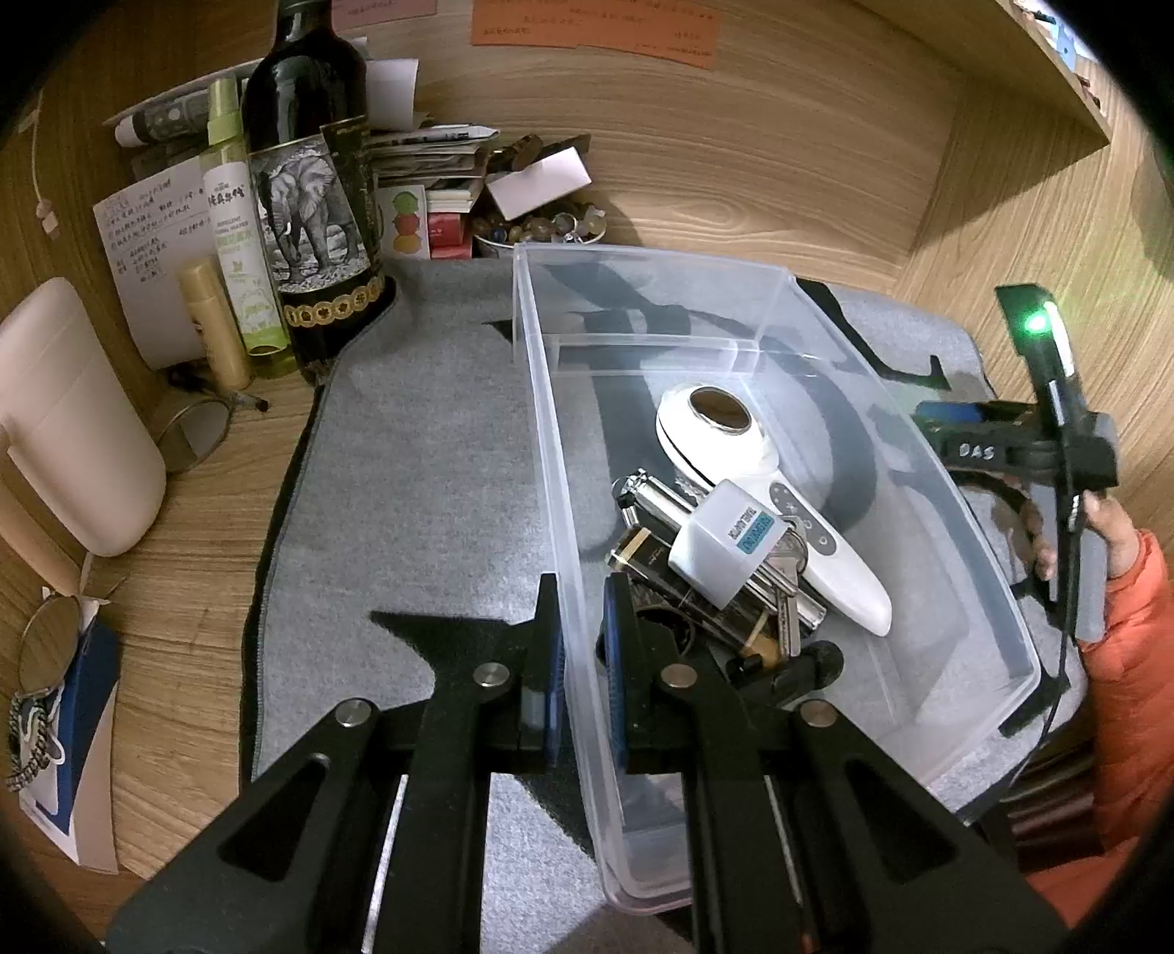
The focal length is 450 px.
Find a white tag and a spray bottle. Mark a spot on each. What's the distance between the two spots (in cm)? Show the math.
White tag: at (723, 544), depth ≈ 13.6 cm
Spray bottle: at (239, 243), depth ≈ 18.3 cm
Gap across the image ≈ 29.8 cm
Depth gap = 18.3 - 13.6 = 4.7 cm
Distance = sqrt(gap across the image^2 + depth gap^2) = sqrt(29.8^2 + 4.7^2) = 30.2 cm
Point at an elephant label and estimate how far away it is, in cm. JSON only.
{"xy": [316, 221], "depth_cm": 17.0}
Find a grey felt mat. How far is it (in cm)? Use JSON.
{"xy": [426, 470], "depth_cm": 20.7}
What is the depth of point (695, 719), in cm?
6.7
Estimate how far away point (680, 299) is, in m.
0.24
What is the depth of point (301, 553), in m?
0.17
